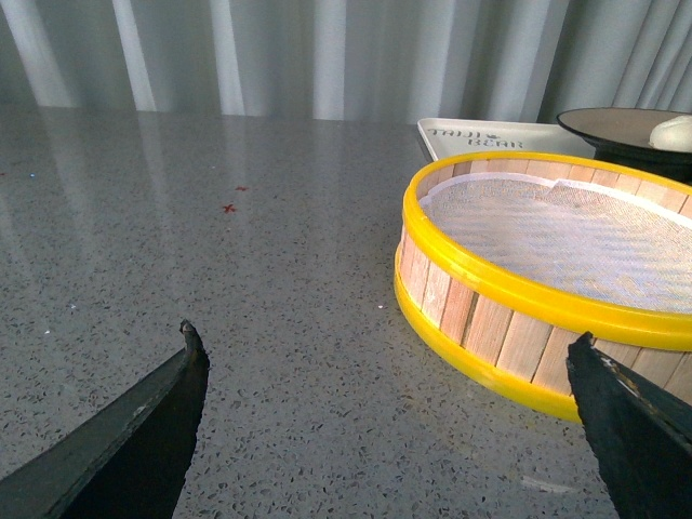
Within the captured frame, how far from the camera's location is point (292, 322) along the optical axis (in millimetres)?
266

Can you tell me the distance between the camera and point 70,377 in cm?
22.1

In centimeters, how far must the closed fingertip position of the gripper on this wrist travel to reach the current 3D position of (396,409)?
12.4

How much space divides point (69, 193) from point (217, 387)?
1.022ft

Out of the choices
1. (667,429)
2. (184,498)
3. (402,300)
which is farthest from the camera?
(402,300)

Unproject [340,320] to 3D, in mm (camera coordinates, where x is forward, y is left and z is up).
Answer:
(269, 3, -34)

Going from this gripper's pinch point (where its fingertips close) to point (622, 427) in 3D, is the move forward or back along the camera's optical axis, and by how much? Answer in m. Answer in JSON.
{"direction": "back", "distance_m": 0.020}

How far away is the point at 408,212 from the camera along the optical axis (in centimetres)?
26.0

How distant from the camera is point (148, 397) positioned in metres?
0.077

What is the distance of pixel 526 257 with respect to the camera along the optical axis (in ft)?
0.949

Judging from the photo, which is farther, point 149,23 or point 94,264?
point 149,23

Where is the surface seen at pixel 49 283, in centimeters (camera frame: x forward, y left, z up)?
(28.9, 20.0, -1.2)

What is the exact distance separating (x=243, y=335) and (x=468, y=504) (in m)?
0.147

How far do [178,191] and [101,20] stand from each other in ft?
1.339

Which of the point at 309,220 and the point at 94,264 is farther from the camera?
the point at 309,220

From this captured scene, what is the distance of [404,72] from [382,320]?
0.532 metres

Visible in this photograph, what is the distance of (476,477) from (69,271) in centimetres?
29.1

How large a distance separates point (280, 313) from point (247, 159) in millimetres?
300

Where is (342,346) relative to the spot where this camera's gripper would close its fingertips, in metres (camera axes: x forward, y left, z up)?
(0.148, 0.011, -0.025)

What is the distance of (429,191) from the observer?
0.321 m

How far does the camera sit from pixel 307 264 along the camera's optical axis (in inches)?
12.74

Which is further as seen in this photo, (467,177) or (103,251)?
(467,177)

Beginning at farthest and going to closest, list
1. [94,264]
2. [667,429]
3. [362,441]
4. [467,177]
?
[467,177] → [94,264] → [362,441] → [667,429]

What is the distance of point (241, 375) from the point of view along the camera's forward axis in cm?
22.8

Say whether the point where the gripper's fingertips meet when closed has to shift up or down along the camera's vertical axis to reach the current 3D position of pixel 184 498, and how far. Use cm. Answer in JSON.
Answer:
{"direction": "down", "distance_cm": 7.2}

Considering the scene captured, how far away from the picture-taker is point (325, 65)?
2.120 feet

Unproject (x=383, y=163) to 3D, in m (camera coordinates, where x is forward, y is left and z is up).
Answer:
(0.522, -0.046, 0.124)
